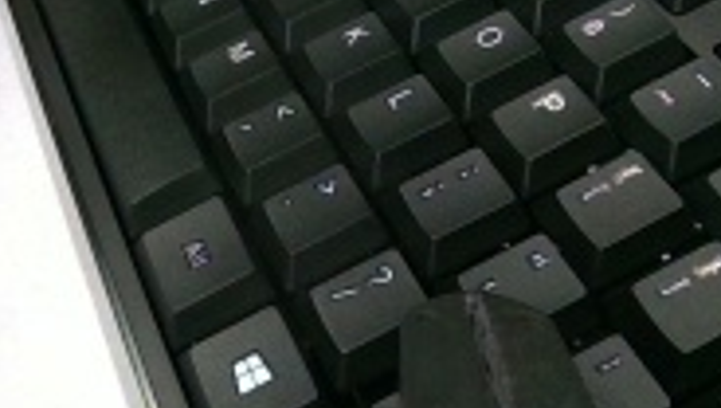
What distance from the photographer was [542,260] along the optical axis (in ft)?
0.389

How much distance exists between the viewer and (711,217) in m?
0.119

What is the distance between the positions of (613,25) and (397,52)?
0.036 m

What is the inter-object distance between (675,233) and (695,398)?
0.98 inches

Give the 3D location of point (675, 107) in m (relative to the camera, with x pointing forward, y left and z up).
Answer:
(0.128, -0.047, 0.014)

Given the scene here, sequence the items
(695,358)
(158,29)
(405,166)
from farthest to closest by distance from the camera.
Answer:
(158,29) > (405,166) > (695,358)

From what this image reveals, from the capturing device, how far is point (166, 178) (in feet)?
0.480

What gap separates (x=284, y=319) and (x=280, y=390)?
0.011 m

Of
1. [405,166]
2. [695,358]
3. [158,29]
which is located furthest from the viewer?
[158,29]

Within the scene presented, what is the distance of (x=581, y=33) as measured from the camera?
0.141 m

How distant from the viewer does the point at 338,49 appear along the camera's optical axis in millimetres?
152

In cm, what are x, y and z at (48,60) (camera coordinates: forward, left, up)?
(17.5, 6.2, 2.8)

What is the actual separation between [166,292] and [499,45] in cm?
6.7

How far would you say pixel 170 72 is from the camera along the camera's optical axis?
166 mm

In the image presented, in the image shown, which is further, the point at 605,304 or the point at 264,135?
the point at 264,135

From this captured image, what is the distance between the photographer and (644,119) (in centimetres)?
12.8

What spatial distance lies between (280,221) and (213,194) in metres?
0.016

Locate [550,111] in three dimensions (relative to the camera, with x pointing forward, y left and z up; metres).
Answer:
(0.134, -0.029, 0.014)

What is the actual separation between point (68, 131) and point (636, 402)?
0.374 ft

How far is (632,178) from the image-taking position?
0.123 m

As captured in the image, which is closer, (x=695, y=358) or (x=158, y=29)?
(x=695, y=358)

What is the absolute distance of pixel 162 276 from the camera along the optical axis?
0.134 m
